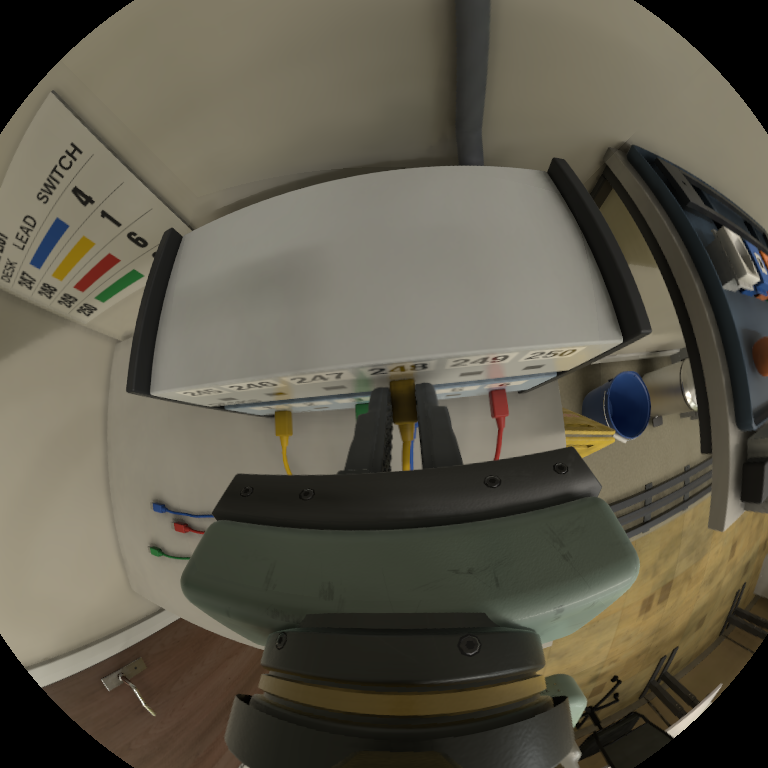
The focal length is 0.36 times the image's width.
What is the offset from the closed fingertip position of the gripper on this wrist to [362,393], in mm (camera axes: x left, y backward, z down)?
(29, -53, -2)

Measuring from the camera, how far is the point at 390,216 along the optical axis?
0.141 m

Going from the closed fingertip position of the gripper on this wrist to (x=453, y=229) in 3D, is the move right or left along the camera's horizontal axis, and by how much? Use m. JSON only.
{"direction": "right", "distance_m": 0.027}

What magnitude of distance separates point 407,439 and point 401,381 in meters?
0.034

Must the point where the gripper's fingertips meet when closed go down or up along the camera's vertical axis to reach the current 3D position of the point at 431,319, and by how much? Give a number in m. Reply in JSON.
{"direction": "up", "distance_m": 0.040}

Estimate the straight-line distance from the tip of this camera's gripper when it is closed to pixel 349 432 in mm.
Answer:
170

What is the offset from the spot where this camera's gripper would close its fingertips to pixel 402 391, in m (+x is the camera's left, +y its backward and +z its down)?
(0.001, 0.005, -0.005)

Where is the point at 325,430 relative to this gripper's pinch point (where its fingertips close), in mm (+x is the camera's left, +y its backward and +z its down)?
(82, -159, 46)

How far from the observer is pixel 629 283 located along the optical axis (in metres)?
0.101

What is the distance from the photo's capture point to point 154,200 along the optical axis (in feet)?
0.554

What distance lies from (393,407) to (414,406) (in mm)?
12

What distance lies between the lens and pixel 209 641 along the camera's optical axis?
468mm

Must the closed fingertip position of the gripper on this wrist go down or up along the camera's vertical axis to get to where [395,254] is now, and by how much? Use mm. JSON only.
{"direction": "up", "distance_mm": 78}

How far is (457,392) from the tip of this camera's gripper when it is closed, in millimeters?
91

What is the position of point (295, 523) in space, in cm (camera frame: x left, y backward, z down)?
(2.2, -6.1, 3.5)

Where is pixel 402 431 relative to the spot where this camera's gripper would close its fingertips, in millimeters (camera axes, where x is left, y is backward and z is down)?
(1, 6, 18)

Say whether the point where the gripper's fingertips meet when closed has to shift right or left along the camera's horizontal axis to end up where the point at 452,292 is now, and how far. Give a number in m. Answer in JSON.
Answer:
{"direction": "right", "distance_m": 0.022}

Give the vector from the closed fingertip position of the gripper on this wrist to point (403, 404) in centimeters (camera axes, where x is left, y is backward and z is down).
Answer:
(0.1, 0.6, 0.2)

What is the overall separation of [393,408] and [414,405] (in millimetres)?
12

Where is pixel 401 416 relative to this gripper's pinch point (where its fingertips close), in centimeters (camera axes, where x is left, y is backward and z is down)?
(0.2, 0.7, 0.9)
